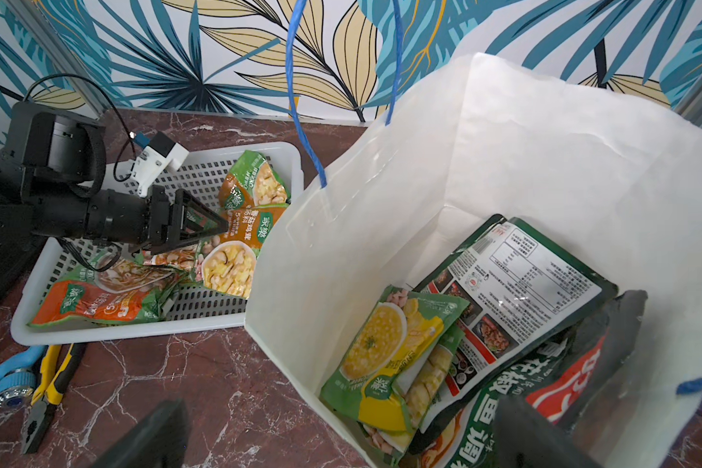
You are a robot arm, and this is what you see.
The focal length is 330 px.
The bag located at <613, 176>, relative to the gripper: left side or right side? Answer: Right
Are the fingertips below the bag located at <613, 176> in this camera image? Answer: Yes
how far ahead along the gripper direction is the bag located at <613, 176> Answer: 195 millimeters
